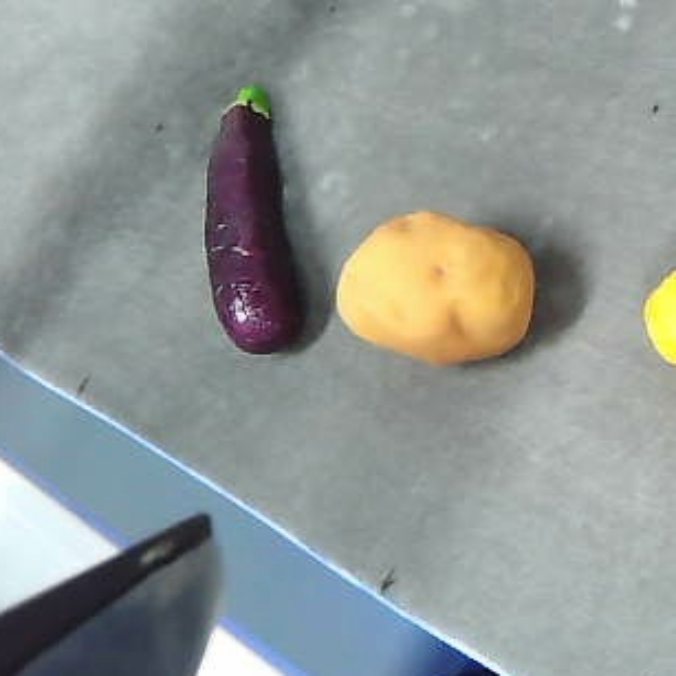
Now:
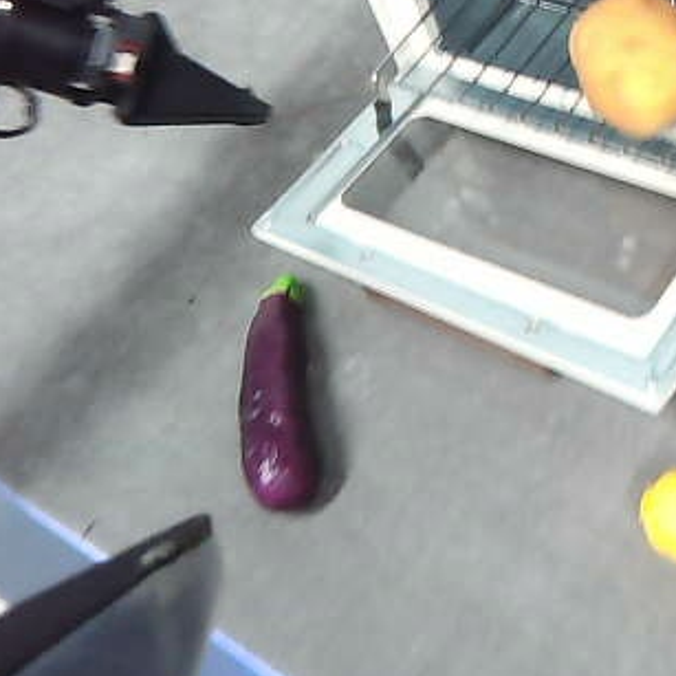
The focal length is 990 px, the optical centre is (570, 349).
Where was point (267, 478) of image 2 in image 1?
[240, 319]
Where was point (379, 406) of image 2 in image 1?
[361, 226]
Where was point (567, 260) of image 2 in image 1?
[556, 28]
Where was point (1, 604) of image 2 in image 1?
[10, 470]
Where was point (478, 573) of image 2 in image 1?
[477, 402]
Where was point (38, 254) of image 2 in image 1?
[4, 96]
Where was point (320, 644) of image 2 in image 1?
[319, 489]
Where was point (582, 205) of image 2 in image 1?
out of view
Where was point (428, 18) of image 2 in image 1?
out of view
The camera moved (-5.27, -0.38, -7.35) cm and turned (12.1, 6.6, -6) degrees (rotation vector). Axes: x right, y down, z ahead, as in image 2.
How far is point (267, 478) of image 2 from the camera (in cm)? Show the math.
In image 1: (240, 319)
Lens distortion: small
Corrected for the turn = (240, 319) rotated by (-12.1, -6.6, 6) degrees = (96, 490)
Disparity in x = 96 − 267 = -171 px
Pixels from centre = 96 − 570 = -474 px
Depth = (focal length × move right − pixels from centre × move ahead) / disparity = (990 × (-5.27) − (-474) × (-7.35)) / (-171) = (-5217.3 − 3483.9) / (-171) = -8701.2 / (-171) = 50.9 cm
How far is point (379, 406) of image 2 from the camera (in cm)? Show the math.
In image 1: (361, 226)
Lens distortion: small
Corrected for the turn = (361, 226) rotated by (-12.1, -6.6, 6) degrees = (243, 407)
Disparity in x = 243 − 379 = -136 px
Pixels from centre = 243 − 570 = -327 px
Depth = (focal length × move right − pixels from centre × move ahead) / disparity = (990 × (-5.27) − (-327) × (-7.35)) / (-136) = (-5217.3 − 2403.45) / (-136) = -7620.75 / (-136) = 56.0 cm
